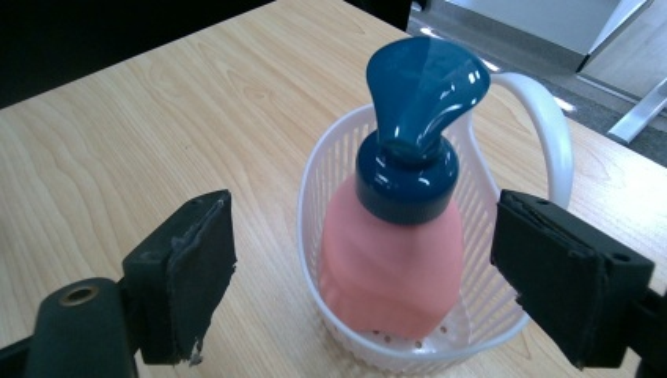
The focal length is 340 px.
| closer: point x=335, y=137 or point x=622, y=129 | point x=335, y=137 |
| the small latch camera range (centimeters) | not found |
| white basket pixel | x=543, y=134 |
